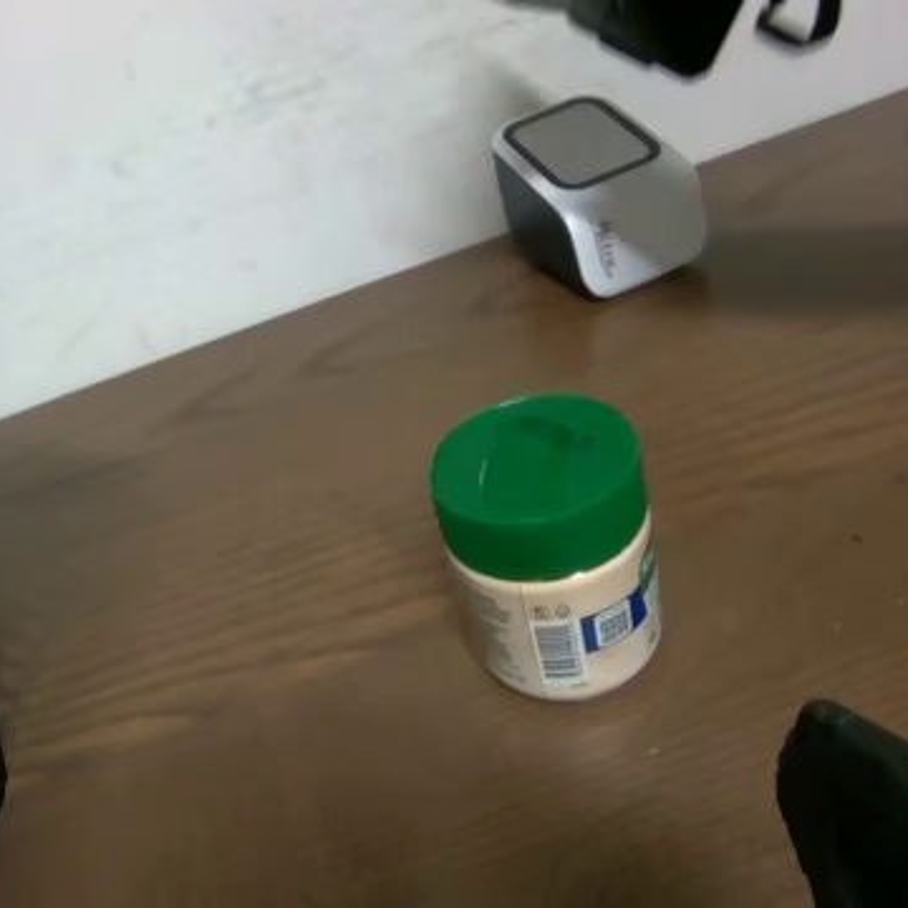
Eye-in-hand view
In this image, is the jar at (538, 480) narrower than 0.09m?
Yep.
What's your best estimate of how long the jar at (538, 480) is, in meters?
0.100m.
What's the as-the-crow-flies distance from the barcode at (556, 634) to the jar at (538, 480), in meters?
0.050m.
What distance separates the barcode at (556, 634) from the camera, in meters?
0.256m.
